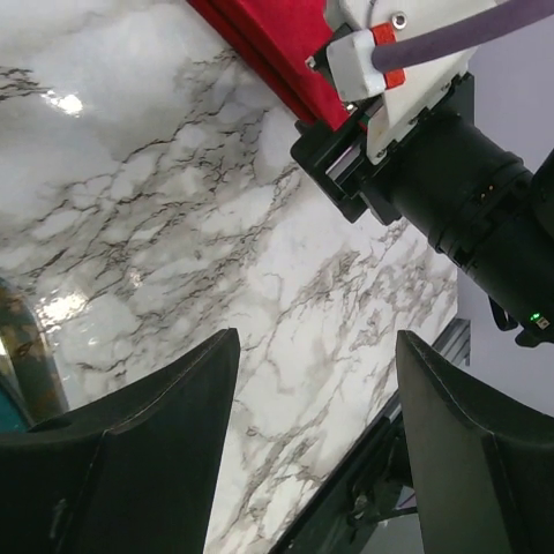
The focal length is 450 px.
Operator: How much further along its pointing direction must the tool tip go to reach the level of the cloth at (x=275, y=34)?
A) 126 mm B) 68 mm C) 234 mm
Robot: C
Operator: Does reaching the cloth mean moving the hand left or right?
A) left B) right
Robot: A
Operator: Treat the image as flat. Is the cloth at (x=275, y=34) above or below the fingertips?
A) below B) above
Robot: B
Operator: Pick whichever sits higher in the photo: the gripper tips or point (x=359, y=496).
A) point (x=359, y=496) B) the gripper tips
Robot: B
